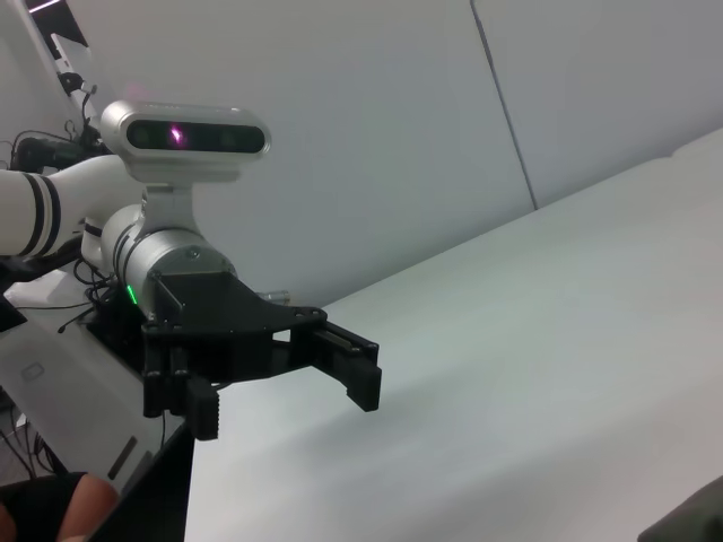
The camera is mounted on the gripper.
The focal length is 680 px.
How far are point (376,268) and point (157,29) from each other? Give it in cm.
36.6 cm
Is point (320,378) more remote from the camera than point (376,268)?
no
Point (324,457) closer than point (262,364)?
no
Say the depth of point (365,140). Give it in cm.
81.9 cm
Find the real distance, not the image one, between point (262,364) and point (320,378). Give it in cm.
31.3 cm
